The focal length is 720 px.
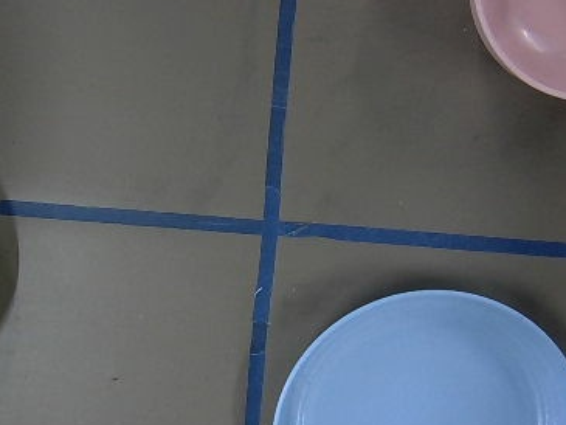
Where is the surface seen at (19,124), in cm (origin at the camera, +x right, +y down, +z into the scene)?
(-16.8, -5.6, 44.5)

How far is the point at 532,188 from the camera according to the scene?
474 mm

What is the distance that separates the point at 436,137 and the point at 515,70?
0.236ft

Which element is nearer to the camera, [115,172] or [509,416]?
[115,172]

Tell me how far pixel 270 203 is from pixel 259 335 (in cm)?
8.8

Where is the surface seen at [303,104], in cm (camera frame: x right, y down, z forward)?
(1.2, -6.8, 45.7)

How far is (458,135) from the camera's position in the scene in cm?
46.6

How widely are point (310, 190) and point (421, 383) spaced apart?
5.87 inches

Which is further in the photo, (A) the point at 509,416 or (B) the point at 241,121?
(A) the point at 509,416

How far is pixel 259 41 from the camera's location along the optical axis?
449mm

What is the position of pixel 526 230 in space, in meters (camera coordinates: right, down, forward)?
(0.156, 0.012, 0.478)

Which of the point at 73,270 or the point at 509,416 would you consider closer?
the point at 73,270

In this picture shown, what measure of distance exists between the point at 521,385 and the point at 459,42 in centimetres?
22.6

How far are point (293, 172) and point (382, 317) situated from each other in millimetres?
109

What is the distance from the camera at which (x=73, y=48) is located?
1.450 feet

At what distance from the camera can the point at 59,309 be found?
463mm

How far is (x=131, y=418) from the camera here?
0.48m

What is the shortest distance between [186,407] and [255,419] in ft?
0.15

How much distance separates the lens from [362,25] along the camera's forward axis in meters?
0.45

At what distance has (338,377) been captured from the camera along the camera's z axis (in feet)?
1.56

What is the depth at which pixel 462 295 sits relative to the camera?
18.07 inches
